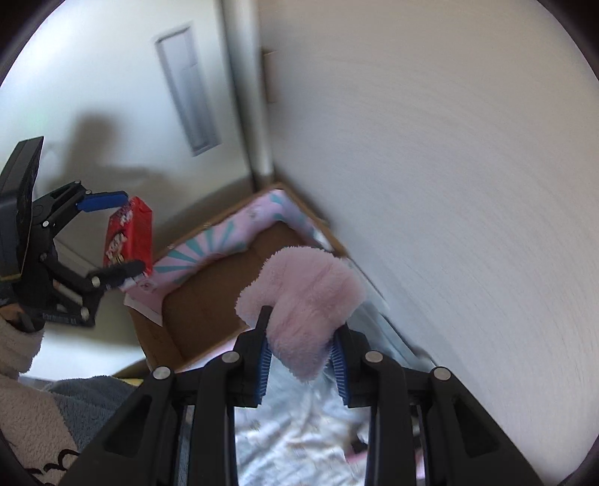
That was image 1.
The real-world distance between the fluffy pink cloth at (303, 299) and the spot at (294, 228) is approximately 0.301 m.
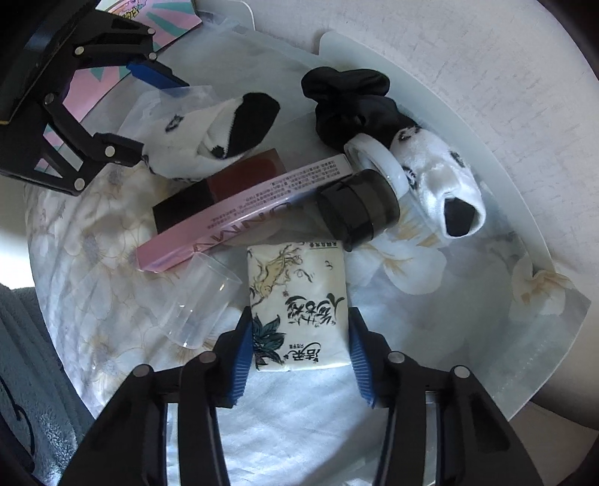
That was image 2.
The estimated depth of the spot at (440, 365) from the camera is 0.128 m.
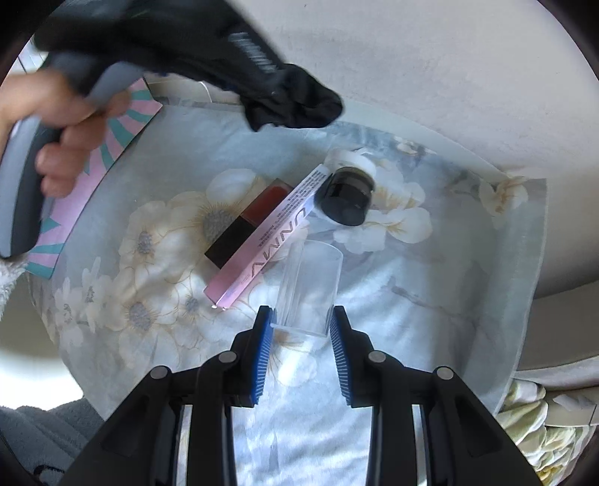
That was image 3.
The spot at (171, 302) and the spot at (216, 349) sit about 0.058 m from each other.
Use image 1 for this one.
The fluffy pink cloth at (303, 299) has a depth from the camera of 0.110 m.
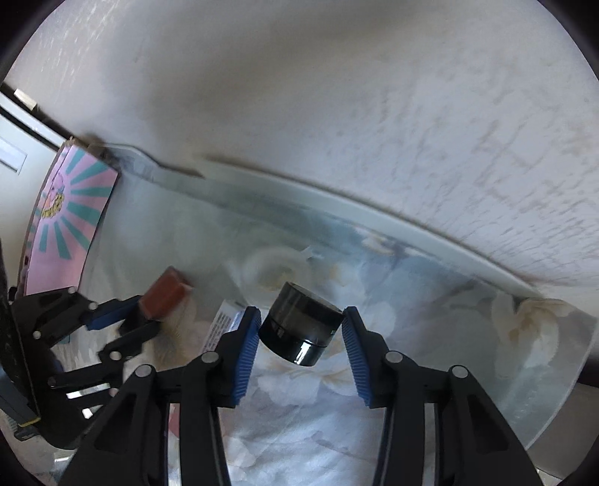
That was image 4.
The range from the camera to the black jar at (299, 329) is 0.097 m.
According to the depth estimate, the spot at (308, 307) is 0.100 m from the camera.
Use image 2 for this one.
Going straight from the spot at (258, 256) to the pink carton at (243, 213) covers 0.031 m.
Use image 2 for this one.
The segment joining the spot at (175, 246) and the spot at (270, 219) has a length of 0.063 m.
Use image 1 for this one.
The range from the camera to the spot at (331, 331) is 0.099 m.
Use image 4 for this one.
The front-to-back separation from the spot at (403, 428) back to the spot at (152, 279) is 0.158 m.
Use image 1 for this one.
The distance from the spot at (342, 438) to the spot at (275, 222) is 0.379 m.
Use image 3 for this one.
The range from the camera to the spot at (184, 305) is 0.173 m.
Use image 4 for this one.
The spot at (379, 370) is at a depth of 0.066 m.
